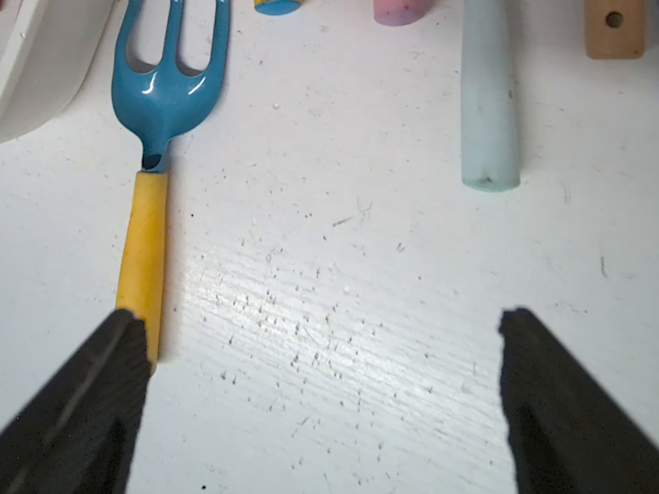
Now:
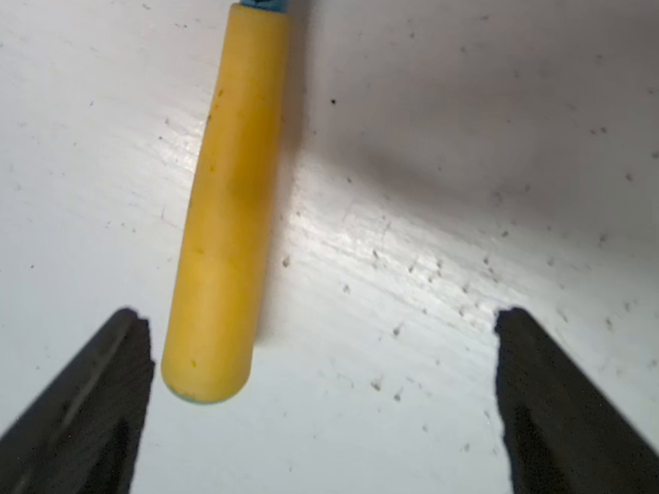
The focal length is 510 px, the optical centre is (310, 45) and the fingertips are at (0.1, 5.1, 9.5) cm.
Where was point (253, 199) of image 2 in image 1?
[151, 268]
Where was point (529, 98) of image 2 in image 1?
[277, 203]
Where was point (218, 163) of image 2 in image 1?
[130, 250]
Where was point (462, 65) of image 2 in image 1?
[247, 189]
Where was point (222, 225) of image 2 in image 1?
[133, 283]
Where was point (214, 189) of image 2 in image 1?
[129, 263]
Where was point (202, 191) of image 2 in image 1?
[124, 264]
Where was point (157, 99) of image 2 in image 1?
[111, 224]
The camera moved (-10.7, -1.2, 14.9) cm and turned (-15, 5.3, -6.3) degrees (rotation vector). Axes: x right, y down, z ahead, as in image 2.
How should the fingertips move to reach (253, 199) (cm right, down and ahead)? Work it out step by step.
In image 1: (151, 268)
Lens distortion: small
Without the rotation = (151, 268) rotated by (15, -5.3, 6.3) degrees = (95, 107)
Disparity in x = 95 − 253 = -158 px
Pixels from centre = 95 − 310 = -215 px
Depth = (focal length × move right − pixels from centre × move ahead) / disparity = (510 × (-10.7) − (-215) × 14.9) / (-158) = (-5457 − (-3203.5)) / (-158) = -2253.5 / (-158) = 14.3 cm
Right of the camera ≈ -1.6 cm
Down from the camera ≈ 4.0 cm
From the fingertips = (right, down, depth) − fingertips = (-1.6, 4.0, 14.3) − (0.1, 5.1, 9.5) = (-1.7, -1.1, 4.8) cm
Between the fingers? no
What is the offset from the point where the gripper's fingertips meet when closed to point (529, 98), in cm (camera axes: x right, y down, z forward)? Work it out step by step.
In image 1: (277, 203)
Lens distortion: small
Without the rotation = (277, 203) rotated by (15, -5.3, 6.3) degrees = (222, 59)
Disparity in x = 222 − 529 = -307 px
Pixels from centre = 222 − 310 = -88 px
Depth = (focal length × move right − pixels from centre × move ahead) / disparity = (510 × (-10.7) − (-88) × 14.9) / (-307) = (-5457 − (-1311.2)) / (-307) = -4145.8 / (-307) = 13.5 cm
Right of the camera = (x − centre x) × depth / focal length = (529 − 310) × 13.5 / 510 = 5.8 cm
Down from the camera = (y − centre y) × depth / focal length = (98 − 45) × 13.5 / 510 = 1.4 cm
From the fingertips = (right, down, depth) − fingertips = (5.8, 1.4, 13.5) − (0.1, 5.1, 9.5) = (5.7, -3.7, 4.0) cm
Between the fingers? no
